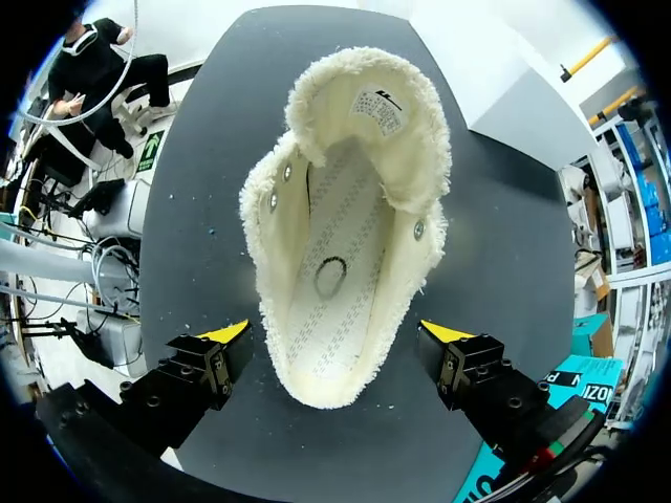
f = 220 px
Operator: How far does the camera sit from the surface at 295,311? No need to be exact.
Robot: 160 millimetres.
Operator: Check which of the surface at 159,252 and the surface at 505,289 is farther from the camera.
Robot: The surface at 505,289.
Operator: what depth is the surface at 219,147 at
No need to be exact.
Robot: 183 millimetres.
Operator: Give me the range from the camera to the surface at 275,253. No need to be exact.
Robot: 104 millimetres.
Operator: Estimate the camera's range to the surface at 512,212. No need to be exact.
Robot: 220 millimetres.
Operator: Estimate the real-world distance between the surface at 212,218 and the surface at 505,289. No need to be exact.
Robot: 318 millimetres.
Operator: Depth reading at the surface at 212,218? No need to be exact.
Robot: 172 millimetres.
Operator: What is the Euclidean distance between the surface at 275,253 and the surface at 219,147? No need to be exact.
Robot: 157 millimetres.
